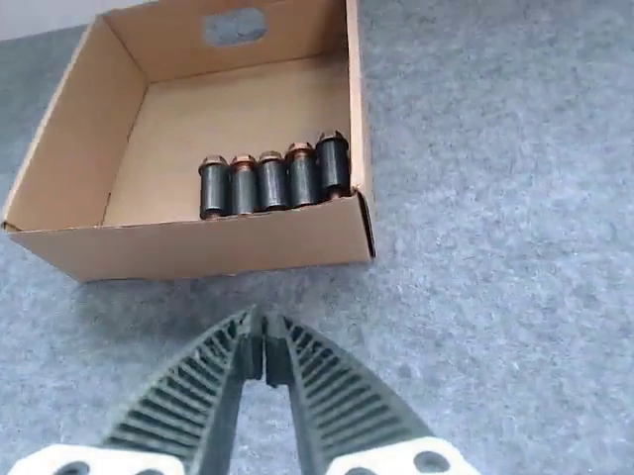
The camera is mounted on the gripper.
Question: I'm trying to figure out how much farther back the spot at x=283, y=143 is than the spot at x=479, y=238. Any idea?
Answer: around 6.9 cm

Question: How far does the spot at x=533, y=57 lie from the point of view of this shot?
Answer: around 29.8 cm

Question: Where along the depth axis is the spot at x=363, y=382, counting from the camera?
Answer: around 9.6 cm

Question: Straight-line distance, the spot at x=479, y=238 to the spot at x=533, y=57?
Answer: around 14.3 cm

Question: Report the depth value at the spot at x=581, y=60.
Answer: around 28.6 cm

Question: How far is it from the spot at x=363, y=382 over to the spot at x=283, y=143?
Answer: around 24.0 cm

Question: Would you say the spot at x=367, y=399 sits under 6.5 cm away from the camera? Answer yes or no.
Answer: no

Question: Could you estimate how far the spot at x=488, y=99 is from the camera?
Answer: around 28.9 cm

